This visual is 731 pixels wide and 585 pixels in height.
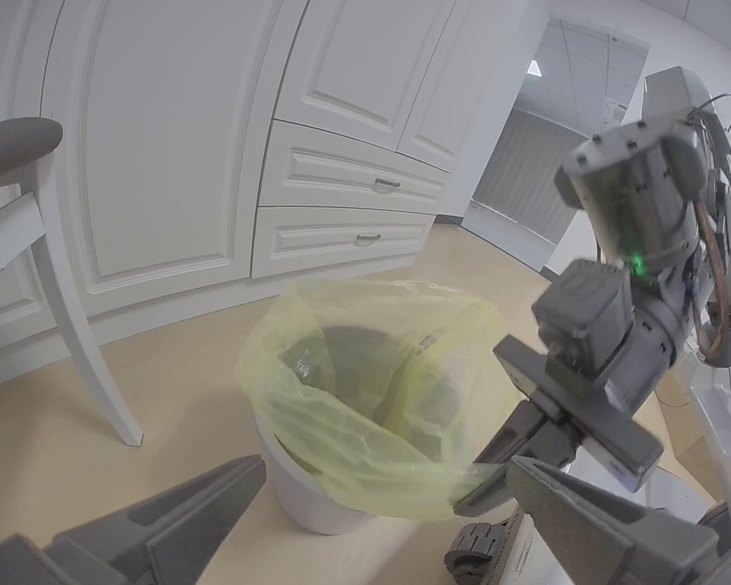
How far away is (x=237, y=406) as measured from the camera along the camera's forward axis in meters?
0.44

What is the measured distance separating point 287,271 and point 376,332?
18.64 inches

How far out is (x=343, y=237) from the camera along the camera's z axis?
2.651 ft

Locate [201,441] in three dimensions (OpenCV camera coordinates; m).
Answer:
(-0.274, 0.233, 0.358)

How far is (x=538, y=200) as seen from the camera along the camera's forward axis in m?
4.81

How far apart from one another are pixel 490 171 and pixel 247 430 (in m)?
6.21

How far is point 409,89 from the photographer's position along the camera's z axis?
644 millimetres

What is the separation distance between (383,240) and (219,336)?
62.7cm

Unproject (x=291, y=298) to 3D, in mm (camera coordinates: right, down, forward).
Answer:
(-82, 5, 293)

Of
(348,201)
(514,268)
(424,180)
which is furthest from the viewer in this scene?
(514,268)

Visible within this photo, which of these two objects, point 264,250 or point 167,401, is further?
point 264,250

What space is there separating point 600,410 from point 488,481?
0.06 m

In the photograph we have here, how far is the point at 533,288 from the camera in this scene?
1.69 metres

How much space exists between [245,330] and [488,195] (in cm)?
582.0

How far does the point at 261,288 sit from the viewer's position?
703mm

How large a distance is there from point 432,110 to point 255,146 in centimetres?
57.0

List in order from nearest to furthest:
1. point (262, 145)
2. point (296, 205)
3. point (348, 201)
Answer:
point (262, 145), point (296, 205), point (348, 201)

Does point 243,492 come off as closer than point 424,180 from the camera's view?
Yes

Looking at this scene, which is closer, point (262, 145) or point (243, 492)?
point (243, 492)

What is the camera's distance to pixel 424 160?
34.07 inches

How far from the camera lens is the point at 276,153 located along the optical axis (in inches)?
20.38

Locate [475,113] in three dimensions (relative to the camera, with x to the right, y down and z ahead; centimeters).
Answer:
(40.7, -70.3, 89.6)

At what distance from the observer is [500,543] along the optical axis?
19.2 centimetres
